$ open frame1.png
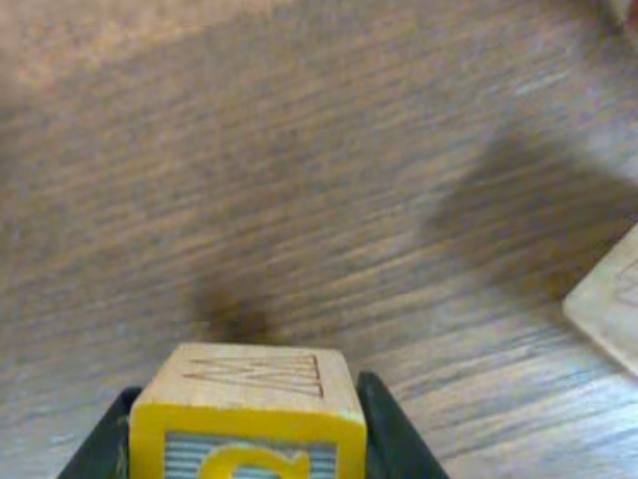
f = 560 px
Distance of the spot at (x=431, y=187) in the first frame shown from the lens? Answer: 120 mm
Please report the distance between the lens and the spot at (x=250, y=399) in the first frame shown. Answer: 79 mm
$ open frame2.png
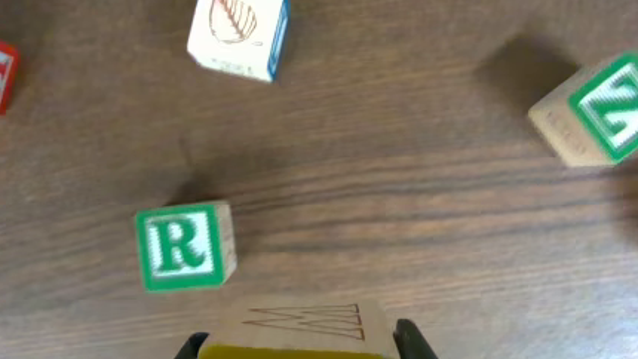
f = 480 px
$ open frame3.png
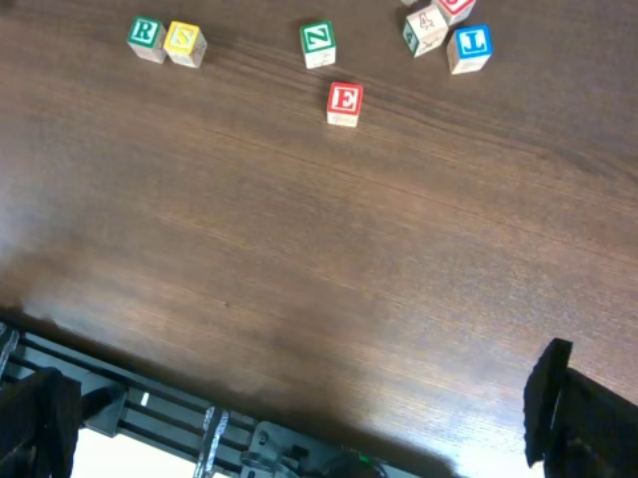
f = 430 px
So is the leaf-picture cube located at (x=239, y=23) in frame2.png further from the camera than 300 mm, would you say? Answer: no
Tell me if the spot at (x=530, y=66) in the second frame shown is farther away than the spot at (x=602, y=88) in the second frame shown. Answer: yes
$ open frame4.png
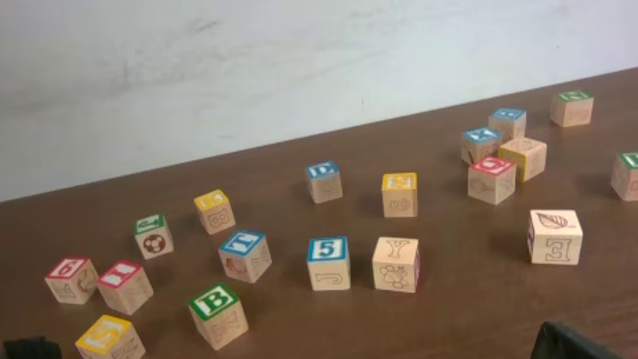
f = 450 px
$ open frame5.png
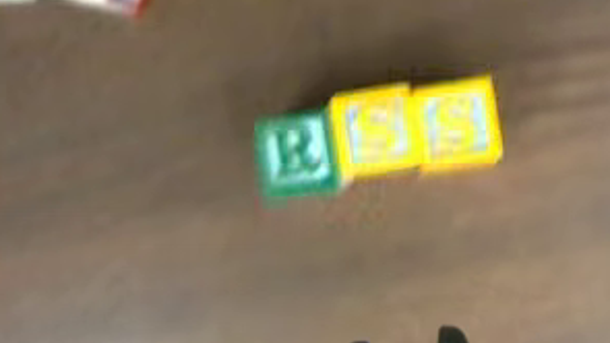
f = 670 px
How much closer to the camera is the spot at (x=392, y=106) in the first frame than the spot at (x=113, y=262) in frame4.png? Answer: 310 mm
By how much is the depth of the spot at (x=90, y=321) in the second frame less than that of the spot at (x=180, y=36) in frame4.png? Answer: 339 mm
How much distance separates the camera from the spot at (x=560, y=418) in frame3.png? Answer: 85 mm
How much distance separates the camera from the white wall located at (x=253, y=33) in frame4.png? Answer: 555 mm
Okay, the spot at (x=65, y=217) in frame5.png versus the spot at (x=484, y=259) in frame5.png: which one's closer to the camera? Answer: the spot at (x=484, y=259) in frame5.png
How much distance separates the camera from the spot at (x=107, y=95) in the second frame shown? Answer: 204 mm
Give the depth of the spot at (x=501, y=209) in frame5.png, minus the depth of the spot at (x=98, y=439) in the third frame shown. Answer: -141 mm
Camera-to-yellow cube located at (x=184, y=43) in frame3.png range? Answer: 426 mm
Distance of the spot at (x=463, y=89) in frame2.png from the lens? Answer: 207 mm
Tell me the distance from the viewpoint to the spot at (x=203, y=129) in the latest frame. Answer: 298 mm
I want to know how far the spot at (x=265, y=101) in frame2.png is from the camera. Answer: 205 mm
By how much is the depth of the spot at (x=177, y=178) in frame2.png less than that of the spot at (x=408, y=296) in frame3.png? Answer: 222 mm
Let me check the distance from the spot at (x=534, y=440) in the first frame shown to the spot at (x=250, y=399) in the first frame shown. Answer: 75 mm
